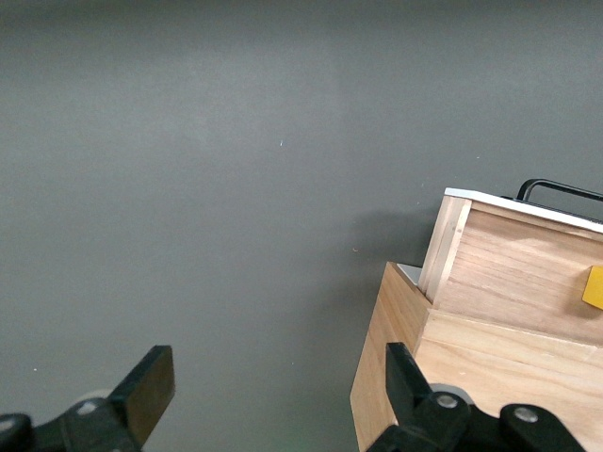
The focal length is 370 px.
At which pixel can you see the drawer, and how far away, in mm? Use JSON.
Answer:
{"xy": [513, 273], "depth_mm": 470}

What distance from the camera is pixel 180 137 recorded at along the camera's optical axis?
0.57 meters

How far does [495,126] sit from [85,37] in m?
0.63

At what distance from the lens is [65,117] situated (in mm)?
562

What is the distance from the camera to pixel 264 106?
55.6 centimetres

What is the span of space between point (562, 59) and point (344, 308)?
0.51 metres

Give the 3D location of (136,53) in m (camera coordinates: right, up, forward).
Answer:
(-0.252, 0.265, 0.543)

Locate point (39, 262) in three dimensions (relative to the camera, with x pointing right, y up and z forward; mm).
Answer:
(-445, -54, 607)

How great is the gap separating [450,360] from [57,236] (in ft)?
2.02

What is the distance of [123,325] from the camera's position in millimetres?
627

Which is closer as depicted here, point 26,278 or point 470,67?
point 470,67

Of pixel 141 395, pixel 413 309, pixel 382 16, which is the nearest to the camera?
pixel 141 395

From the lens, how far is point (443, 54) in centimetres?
53.9

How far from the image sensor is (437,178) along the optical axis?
57.4cm

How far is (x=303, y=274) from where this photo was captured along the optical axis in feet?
1.99

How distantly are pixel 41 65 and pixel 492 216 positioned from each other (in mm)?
679

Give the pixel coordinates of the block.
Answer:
(594, 287)

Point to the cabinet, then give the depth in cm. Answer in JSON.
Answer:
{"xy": [376, 365], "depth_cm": 53.6}

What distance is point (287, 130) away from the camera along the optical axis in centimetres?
56.2

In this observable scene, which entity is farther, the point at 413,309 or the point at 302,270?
the point at 302,270
